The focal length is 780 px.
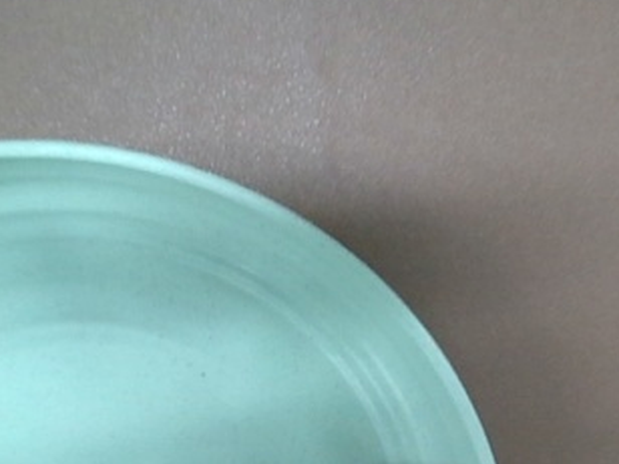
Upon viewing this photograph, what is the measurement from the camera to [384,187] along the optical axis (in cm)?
19.0

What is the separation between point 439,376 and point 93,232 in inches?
3.27

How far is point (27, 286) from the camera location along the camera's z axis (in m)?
0.176

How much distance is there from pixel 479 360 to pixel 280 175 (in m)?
0.068

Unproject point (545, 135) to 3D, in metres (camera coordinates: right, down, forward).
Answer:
(0.058, -0.023, 0.192)

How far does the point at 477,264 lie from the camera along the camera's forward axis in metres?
0.193

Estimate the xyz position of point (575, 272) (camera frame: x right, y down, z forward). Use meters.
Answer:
(0.067, 0.010, 0.194)

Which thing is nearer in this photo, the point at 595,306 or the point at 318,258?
the point at 318,258

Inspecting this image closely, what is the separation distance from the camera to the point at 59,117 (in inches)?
7.28

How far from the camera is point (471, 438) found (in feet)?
0.567

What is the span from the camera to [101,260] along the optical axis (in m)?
0.177

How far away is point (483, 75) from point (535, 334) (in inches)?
2.57

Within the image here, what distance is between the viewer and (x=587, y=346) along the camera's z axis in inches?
7.70

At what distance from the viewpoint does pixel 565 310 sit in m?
0.195

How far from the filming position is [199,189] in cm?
16.4

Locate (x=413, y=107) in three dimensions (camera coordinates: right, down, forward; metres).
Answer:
(0.025, -0.029, 0.190)

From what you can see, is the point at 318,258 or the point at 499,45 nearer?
the point at 318,258

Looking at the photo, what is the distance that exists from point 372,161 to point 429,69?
0.025m

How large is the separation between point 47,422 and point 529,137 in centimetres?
13.4

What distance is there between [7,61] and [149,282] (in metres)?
0.059
